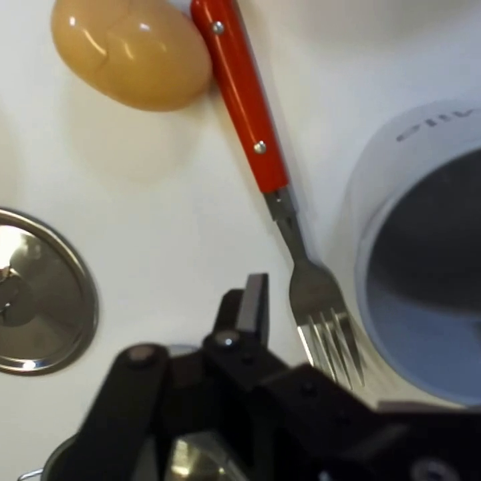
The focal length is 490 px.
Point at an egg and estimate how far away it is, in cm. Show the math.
Pixel: (132, 53)
Endpoints: (59, 56), (209, 56)
Apparent size = 209 - 59 = 150 px
Actual size ~ 5.6 cm
Distance = focal length * actual size / apparent size = 490 * 5.6 / 150 = 18.3 cm
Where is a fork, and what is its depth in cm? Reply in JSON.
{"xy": [316, 294], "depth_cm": 24.6}
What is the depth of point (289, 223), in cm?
23.1
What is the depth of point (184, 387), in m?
0.110
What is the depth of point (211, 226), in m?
0.242
